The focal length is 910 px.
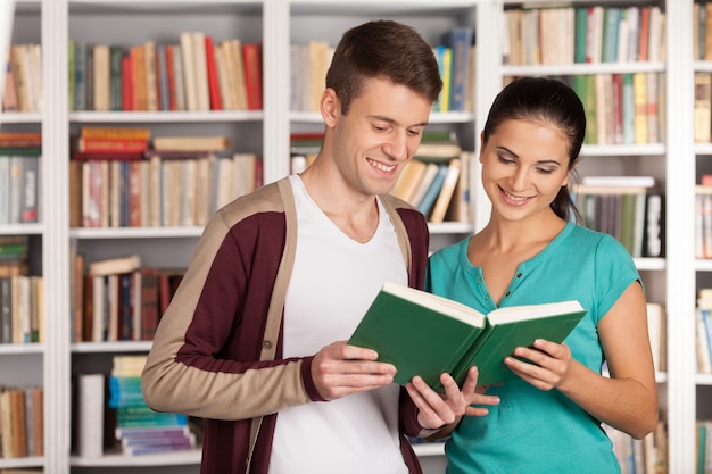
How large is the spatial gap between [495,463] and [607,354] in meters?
0.28

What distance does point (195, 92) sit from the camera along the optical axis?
11.6 ft

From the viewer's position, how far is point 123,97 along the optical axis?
354cm

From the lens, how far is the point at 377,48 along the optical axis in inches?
64.6

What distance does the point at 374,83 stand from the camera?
1.63 metres

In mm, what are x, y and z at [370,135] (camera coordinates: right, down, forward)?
(26, -183, 1649)

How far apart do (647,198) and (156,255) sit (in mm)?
1995

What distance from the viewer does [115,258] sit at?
3723mm

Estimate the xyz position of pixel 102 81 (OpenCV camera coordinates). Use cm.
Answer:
(-98, -60, 352)

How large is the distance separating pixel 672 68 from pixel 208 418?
2.57m

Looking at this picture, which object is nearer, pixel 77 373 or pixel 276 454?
pixel 276 454

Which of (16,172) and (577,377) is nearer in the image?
(577,377)

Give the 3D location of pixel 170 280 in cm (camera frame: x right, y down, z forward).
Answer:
(-73, 17, 357)

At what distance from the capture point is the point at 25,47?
3.44 m

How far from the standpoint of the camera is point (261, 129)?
3785mm

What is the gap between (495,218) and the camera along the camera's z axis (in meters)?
1.80

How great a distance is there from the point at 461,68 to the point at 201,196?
3.71 ft

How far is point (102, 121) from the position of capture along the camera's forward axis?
3.54 metres

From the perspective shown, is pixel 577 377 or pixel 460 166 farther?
pixel 460 166

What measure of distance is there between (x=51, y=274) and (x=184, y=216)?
538 millimetres

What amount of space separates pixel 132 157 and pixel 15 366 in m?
1.02
